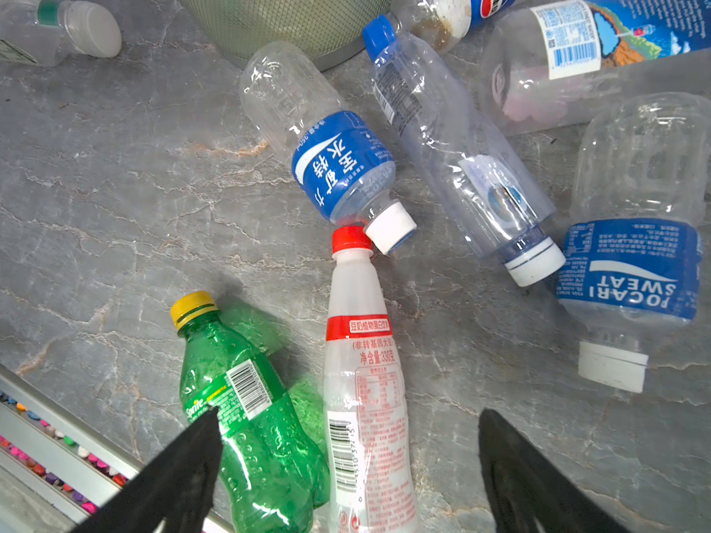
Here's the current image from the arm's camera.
1. in the photo, which way should the gripper shift sideways to get out of the way of the green bottle at (x=274, y=467)?
1. right 2. left
1.
2. Is the red-capped white bottle at (x=372, y=500) currently to the left of your hand?
1. No 2. Yes
1.
